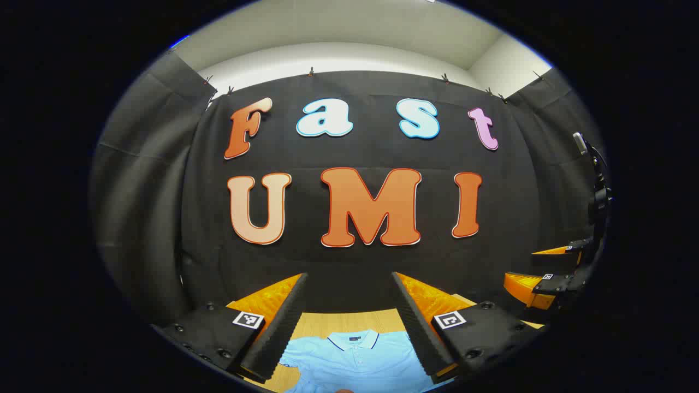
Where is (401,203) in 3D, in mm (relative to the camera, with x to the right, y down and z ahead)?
(188, 17, 613)

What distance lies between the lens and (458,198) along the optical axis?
2.035 feet

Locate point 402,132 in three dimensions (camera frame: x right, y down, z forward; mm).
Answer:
(222, -318, 654)

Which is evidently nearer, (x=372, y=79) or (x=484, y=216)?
(x=484, y=216)

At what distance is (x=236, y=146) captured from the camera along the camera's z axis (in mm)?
701

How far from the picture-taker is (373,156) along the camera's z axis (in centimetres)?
64.3

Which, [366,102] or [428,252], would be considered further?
[366,102]

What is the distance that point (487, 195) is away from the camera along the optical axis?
2.055 feet

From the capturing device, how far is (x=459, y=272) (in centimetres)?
60.4

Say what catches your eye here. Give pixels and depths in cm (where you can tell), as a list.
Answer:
- collar (354, 341)
- shirt (358, 363)
- black cloth wall (349, 262): 60.5 cm

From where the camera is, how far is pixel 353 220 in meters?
0.610

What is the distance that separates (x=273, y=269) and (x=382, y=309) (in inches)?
19.92

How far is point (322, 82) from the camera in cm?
72.2

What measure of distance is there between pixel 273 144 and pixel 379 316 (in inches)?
37.38

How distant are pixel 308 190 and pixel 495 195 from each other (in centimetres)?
85.6

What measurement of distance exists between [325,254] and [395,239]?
10.32 inches

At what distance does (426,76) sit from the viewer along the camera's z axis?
69.8 cm

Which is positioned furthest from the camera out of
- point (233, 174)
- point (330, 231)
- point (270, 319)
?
point (233, 174)
